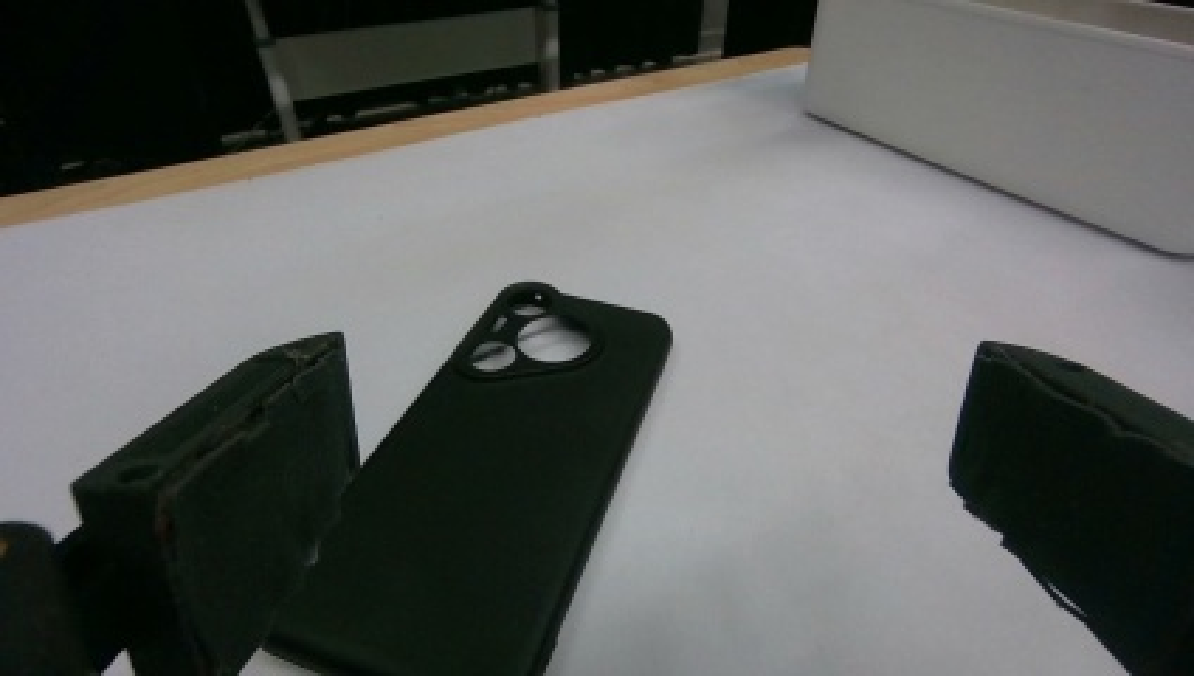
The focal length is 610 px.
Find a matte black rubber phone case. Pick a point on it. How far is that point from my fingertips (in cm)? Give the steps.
Where the fingertips would meet: pixel (648, 379), depth ≈ 11.4 cm
Matte black rubber phone case: pixel (446, 576), depth ≈ 16.4 cm
Forward = object depth - fingertip depth = 16.4 - 11.4 = 5.0 cm
Right of the fingertips ≈ -5.0 cm
Down from the fingertips ≈ 5.6 cm
Distance = √(forward² + right² + down²) = √(5.0² + (-5.0)² + 5.6²) = 9.0 cm
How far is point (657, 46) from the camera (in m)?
2.476
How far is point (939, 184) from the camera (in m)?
0.378
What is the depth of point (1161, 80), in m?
0.289
